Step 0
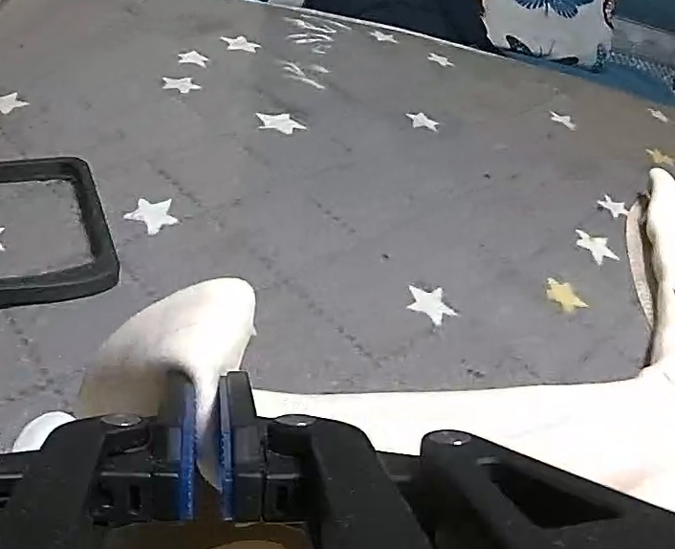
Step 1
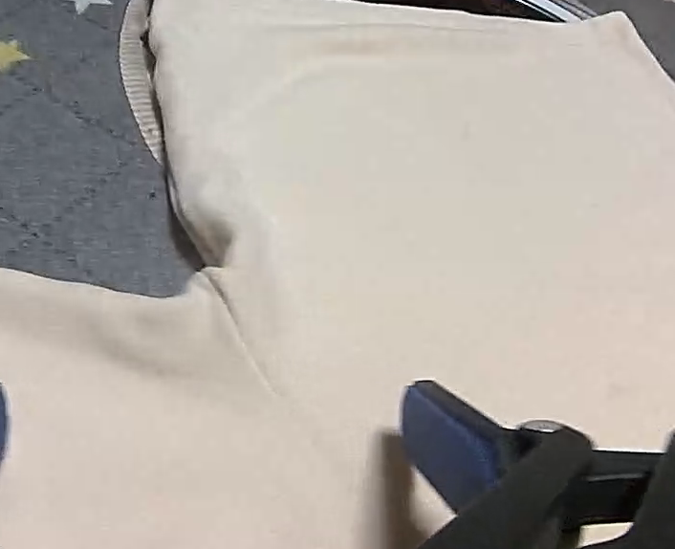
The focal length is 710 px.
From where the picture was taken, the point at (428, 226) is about 23.3 centimetres away.
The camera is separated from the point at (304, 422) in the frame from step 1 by 17.2 centimetres.
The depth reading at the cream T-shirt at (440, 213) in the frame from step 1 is 23.8 centimetres.
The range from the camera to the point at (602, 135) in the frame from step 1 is 30.1 centimetres.
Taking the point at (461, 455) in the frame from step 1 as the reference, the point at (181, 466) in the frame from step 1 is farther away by 3.7 centimetres.
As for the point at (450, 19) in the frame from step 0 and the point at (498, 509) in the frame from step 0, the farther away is the point at (450, 19) in the frame from step 0.
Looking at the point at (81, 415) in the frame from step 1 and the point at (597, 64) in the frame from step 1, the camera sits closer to the point at (81, 415) in the frame from step 1.
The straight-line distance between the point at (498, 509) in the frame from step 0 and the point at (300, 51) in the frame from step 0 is 45.9 centimetres.
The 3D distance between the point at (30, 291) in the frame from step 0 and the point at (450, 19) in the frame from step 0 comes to 142.3 centimetres.
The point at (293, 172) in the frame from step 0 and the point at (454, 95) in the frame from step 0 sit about 19.2 centimetres from each other.
